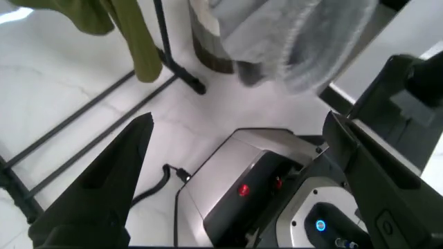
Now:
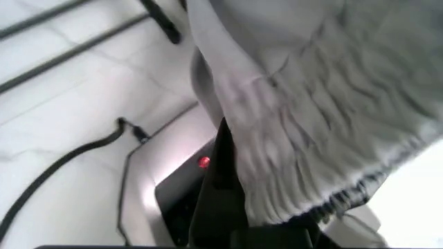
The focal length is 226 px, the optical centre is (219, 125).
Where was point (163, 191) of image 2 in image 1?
[211, 225]
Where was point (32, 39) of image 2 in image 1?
[92, 115]
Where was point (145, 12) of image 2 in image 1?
[173, 74]
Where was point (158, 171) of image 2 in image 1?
[203, 206]
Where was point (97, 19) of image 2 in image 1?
[137, 89]
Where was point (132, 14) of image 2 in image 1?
[164, 79]
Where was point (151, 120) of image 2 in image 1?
[192, 162]
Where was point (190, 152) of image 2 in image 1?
[229, 183]
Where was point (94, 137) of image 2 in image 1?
[145, 187]
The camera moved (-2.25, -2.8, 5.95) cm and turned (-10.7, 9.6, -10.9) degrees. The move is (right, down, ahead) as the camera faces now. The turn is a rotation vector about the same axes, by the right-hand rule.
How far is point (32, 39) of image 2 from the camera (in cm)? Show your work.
Same point in image 1: (92, 115)
Lens distortion: small
With the camera's turn undone = (92, 115) rotated by (10.7, -9.6, 10.9) degrees = (39, 36)
Disparity in x = 39 - 32 = 7 px, too small to triangulate
Depth ≈ 69.3 cm
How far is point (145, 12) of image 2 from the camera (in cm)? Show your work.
Same point in image 1: (173, 74)
Lens distortion: small
With the camera's turn undone = (173, 74) rotated by (10.7, -9.6, 10.9) degrees = (144, 11)
Disparity in x = 144 - 145 = -1 px, too small to triangulate
Depth ≈ 80.9 cm
